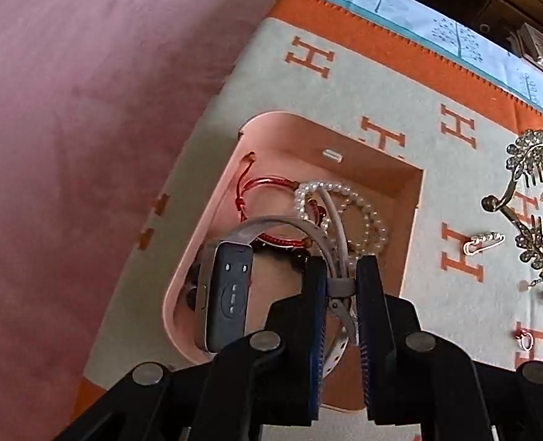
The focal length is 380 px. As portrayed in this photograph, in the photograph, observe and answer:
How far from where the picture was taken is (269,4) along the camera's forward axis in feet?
1.870

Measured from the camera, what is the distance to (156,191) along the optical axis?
0.406m

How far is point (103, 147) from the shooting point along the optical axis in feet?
1.357

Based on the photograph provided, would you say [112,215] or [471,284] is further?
[112,215]

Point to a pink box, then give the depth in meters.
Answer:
(275, 132), 0.272 meters

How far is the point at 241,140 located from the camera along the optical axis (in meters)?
0.246

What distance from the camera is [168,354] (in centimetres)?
22.6

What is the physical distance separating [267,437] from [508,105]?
46.1 centimetres

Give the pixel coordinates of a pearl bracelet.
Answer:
[367, 215]

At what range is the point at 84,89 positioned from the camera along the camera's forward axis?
1.440 feet

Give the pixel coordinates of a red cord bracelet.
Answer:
[263, 187]

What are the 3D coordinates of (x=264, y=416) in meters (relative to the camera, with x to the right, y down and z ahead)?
(-0.003, 0.040, 0.070)

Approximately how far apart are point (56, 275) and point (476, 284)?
0.398m

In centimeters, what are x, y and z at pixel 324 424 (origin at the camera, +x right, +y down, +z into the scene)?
(2.9, 13.5, 22.3)

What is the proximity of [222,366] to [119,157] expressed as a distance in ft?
1.286

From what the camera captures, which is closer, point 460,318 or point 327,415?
point 327,415

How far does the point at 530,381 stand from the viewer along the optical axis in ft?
0.187

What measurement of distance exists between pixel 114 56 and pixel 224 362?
1.691 feet

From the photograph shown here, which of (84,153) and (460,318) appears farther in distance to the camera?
(84,153)

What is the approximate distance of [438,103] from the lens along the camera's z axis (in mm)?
369

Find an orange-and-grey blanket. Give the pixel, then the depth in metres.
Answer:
(466,199), 0.321 metres

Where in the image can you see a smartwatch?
[229, 301]
